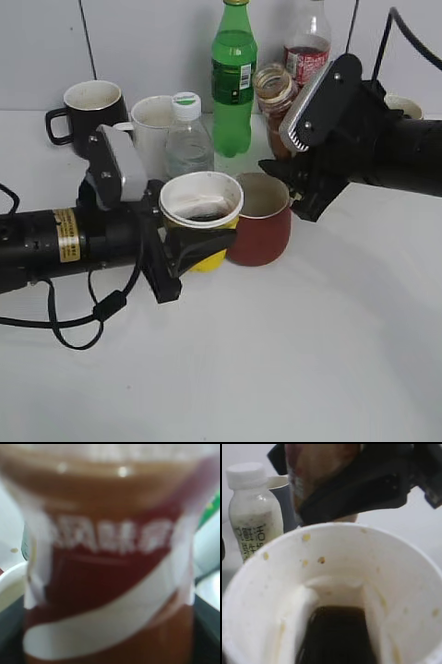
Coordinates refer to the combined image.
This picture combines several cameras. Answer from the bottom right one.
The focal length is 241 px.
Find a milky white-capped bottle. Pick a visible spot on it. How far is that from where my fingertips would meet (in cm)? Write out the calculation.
Where the fingertips would meet: at (331, 625), depth ~ 12.0 cm
Milky white-capped bottle: at (254, 513), depth ~ 24.8 cm
Forward = object depth - fingertip depth = 24.8 - 12.0 = 12.8 cm
Right of the fingertips ~ -7.6 cm
Down from the fingertips ~ -7.7 cm
Distance = sqrt(forward**2 + right**2 + down**2) = sqrt(12.8**2 + (-7.6)**2 + (-7.7)**2) = 16.8 cm
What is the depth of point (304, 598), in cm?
10.7
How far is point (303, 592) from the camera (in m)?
0.107
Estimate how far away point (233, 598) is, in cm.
7.4
